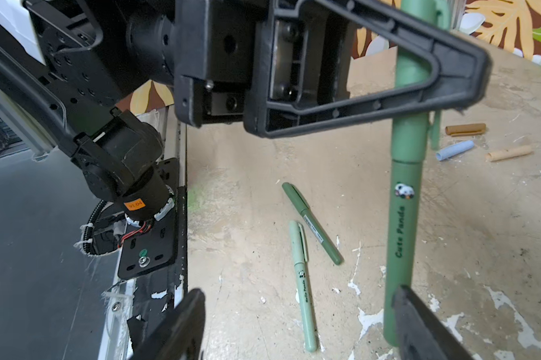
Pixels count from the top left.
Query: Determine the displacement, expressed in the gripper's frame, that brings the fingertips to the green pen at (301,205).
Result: 1.0 cm right, 14.7 cm down and 23.9 cm forward
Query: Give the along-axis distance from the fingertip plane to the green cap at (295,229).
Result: 20.6 cm
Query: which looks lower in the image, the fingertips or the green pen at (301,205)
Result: the fingertips
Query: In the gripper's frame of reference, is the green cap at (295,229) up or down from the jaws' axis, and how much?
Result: 15.6 cm down
